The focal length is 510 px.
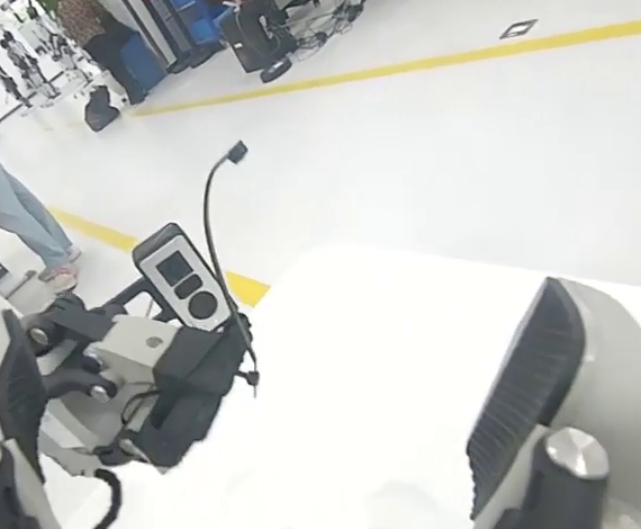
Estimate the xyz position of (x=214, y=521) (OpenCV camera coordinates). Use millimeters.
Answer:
(-87, 207, 386)

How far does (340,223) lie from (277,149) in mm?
965

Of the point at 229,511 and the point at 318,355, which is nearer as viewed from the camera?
the point at 229,511

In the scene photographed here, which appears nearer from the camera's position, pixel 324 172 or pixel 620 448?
pixel 620 448

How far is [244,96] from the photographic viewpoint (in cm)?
366.3

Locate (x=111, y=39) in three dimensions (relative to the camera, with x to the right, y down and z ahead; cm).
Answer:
(-209.9, -221.8, 479.5)

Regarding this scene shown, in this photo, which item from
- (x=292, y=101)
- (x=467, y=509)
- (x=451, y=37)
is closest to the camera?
(x=467, y=509)

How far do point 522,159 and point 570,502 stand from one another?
1820mm

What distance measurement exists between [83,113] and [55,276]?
11.238 ft

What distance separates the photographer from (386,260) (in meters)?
0.549

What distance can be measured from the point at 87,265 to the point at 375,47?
2.162m

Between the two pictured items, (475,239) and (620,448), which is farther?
(475,239)

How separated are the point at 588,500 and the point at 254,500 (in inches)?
14.34

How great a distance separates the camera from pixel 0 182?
7.723 feet

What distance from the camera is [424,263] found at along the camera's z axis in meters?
0.518

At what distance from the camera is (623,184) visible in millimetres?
1482

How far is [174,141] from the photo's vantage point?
3716 mm

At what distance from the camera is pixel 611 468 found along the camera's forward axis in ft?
0.254

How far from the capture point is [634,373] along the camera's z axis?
8.0cm

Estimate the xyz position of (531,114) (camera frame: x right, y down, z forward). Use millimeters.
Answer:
(733, -531, 1905)

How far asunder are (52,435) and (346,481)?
234 mm

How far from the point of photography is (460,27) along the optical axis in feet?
8.872

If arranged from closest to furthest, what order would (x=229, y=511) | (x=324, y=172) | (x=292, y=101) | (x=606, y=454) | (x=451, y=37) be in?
(x=606, y=454), (x=229, y=511), (x=324, y=172), (x=451, y=37), (x=292, y=101)
